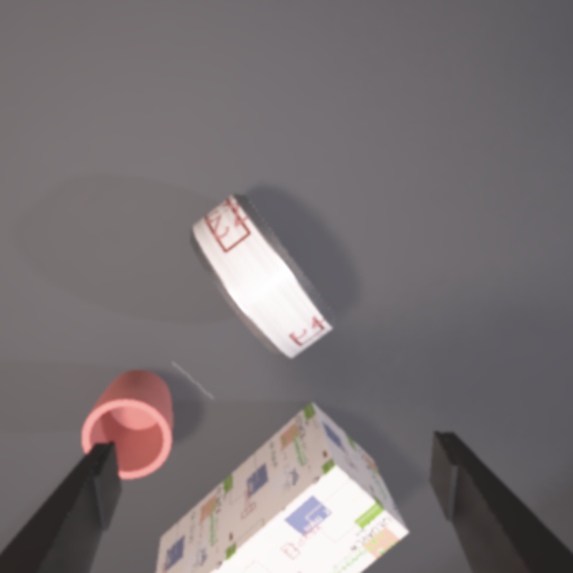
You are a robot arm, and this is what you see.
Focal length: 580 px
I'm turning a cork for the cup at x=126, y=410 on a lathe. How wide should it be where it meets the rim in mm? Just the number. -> 39
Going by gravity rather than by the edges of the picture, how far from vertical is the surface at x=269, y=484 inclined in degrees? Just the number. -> 0
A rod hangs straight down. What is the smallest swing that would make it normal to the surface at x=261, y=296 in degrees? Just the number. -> 4
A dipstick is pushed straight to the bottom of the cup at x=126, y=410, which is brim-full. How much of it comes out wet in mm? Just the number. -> 45
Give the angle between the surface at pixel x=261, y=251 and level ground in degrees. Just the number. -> 26
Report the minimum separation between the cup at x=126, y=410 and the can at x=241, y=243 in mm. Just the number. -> 70
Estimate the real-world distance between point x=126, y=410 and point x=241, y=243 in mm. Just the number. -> 148
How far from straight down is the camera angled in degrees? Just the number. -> 15
